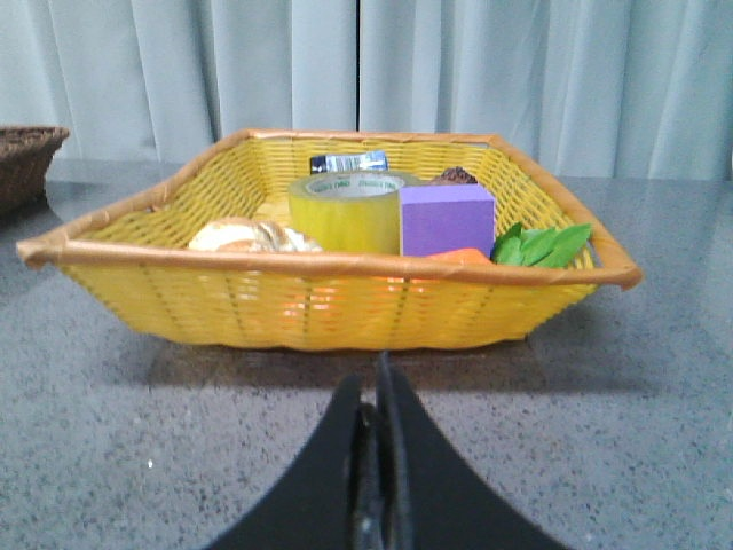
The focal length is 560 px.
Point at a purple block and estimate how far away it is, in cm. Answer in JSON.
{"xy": [447, 221], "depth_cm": 36.1}
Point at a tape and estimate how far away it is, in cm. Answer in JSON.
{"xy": [345, 211], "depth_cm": 41.3}
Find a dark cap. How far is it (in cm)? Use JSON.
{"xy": [318, 164], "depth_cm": 56.7}
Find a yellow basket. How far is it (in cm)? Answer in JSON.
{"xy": [333, 303], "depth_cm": 27.0}
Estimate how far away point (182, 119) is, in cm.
76.6
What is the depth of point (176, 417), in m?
0.273
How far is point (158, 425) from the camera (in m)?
0.267
